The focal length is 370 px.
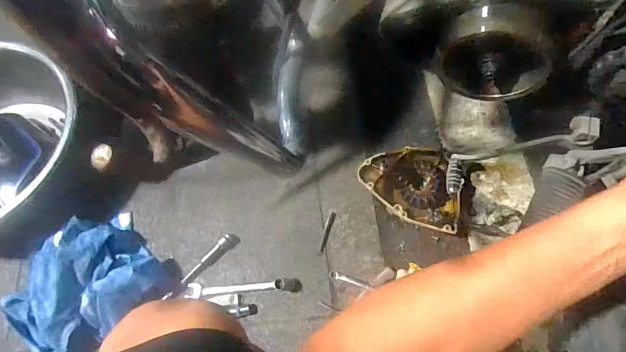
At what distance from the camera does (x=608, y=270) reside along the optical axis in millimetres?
262

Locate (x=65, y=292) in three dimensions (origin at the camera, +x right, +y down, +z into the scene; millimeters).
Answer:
(-406, 190, 601)

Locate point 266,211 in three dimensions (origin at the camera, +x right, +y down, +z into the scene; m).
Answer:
(-0.093, 0.071, 0.740)

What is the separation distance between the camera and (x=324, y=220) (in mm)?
725

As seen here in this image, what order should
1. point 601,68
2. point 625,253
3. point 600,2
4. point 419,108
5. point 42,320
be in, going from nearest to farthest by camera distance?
point 625,253 < point 600,2 < point 601,68 < point 42,320 < point 419,108

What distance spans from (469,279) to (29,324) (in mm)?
674

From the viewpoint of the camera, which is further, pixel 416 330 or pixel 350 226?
pixel 350 226

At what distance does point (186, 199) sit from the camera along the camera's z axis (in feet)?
2.444

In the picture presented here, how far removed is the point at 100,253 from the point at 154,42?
1.340 feet

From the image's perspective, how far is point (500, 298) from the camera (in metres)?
0.270

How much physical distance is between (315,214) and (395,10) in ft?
1.417

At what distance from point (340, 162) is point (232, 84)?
1.056 ft

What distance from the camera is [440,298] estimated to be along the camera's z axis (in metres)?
0.277

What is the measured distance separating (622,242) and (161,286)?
637 millimetres

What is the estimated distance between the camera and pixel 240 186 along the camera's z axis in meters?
0.751

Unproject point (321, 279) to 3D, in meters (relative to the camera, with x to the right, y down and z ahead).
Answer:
(0.015, 0.190, 0.689)

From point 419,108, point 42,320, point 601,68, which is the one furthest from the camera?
point 419,108

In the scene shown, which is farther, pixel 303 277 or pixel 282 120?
pixel 303 277

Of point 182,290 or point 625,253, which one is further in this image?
point 182,290

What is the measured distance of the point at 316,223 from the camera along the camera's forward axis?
0.724 m

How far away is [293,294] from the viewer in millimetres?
680

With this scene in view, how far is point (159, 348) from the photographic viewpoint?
0.793ft

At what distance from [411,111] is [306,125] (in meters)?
0.225
